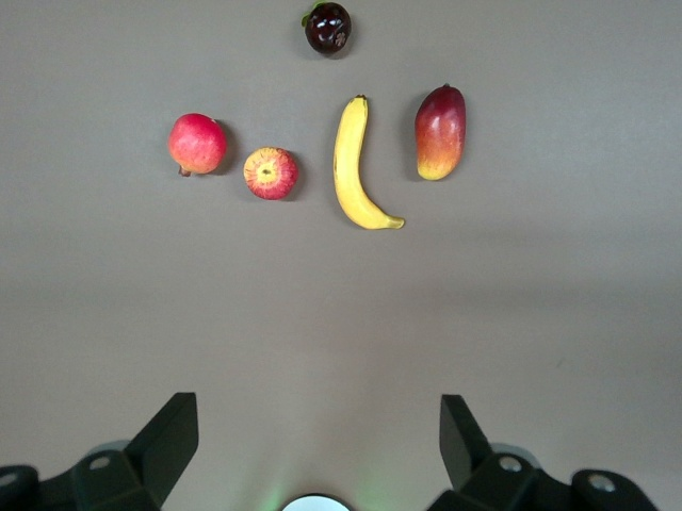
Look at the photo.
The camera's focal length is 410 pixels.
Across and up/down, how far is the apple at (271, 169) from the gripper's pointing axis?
Left: 8.8 centimetres, up: 14.8 centimetres
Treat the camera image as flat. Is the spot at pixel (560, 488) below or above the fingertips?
Below
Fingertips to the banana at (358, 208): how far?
Roughly 43.9 centimetres
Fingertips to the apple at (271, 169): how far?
Roughly 43.6 centimetres
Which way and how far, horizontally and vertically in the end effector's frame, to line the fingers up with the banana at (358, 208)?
Right: 2.9 centimetres, up: 9.8 centimetres
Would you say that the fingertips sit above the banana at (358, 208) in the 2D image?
No
